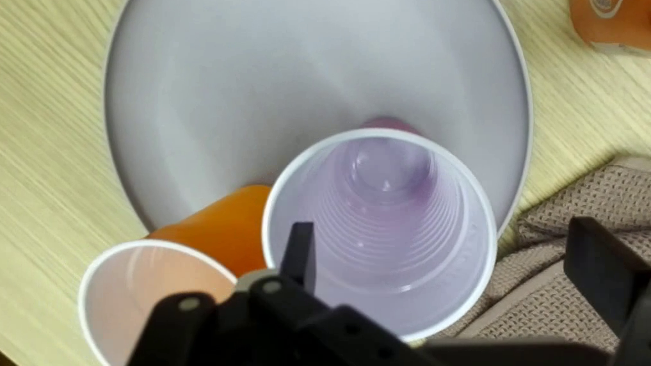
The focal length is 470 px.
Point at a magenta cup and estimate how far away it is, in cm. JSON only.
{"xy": [386, 267], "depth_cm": 23.6}
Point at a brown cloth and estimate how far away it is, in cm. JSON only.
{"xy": [650, 196], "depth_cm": 27.3}
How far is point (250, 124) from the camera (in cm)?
29.7
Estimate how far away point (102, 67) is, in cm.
29.4
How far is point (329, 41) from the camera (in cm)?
27.5
